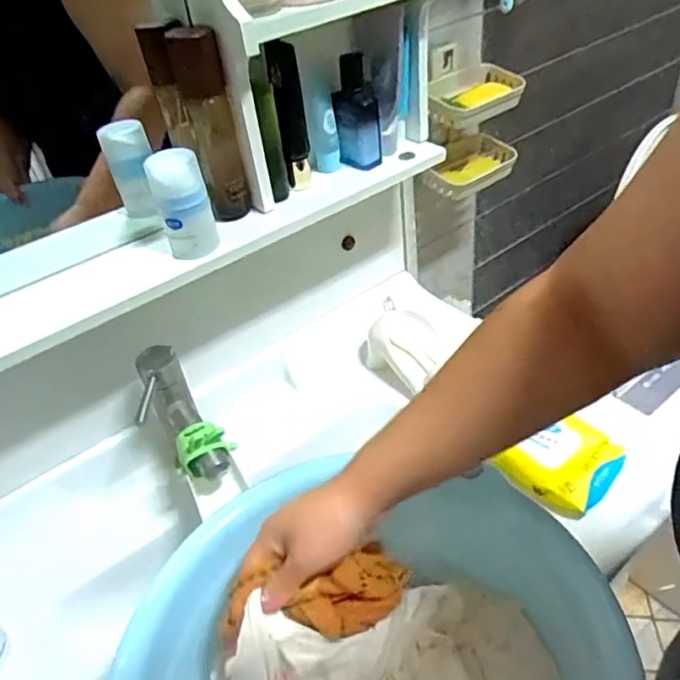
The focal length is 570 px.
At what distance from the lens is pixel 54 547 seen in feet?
2.07

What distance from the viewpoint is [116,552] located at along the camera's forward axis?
2.175 feet

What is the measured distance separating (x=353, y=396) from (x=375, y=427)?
4.9cm

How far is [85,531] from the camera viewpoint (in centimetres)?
65.0

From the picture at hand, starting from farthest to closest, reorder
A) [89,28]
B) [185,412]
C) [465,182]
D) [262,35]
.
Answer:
[89,28] → [465,182] → [185,412] → [262,35]

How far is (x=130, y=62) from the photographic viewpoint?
2.714ft

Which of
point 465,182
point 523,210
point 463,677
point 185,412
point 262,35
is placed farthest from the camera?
point 523,210

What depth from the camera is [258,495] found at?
502 mm

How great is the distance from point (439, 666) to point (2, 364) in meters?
0.42

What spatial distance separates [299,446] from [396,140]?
0.40 meters

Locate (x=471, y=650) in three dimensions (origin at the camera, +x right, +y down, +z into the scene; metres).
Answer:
(0.100, 0.236, 0.431)

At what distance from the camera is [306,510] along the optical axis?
1.397 ft

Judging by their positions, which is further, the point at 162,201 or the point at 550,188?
the point at 550,188

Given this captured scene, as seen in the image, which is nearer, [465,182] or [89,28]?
[465,182]

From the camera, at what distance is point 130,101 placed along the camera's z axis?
2.869 feet

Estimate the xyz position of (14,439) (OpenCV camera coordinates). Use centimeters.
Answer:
(-34.4, 10.5, 60.0)

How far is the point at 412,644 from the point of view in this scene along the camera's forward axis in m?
0.44

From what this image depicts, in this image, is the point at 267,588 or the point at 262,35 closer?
the point at 267,588

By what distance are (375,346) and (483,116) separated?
1.051 feet

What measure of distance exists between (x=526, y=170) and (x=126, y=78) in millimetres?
662

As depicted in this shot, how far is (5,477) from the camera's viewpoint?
1.991ft

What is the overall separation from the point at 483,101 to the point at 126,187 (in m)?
0.43

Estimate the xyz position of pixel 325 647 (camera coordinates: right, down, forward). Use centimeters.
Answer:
(-1.1, 22.7, 41.9)
